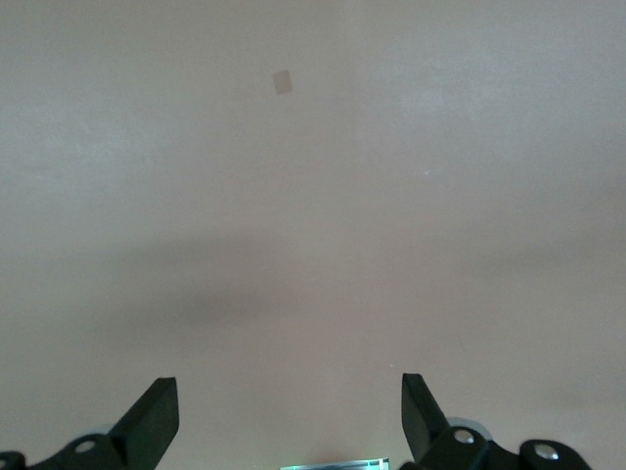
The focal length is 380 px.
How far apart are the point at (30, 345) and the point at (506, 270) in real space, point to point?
78.5cm
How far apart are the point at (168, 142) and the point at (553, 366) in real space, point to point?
71.4cm
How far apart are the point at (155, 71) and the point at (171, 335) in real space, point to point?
40.5cm
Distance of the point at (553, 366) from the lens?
63.0cm
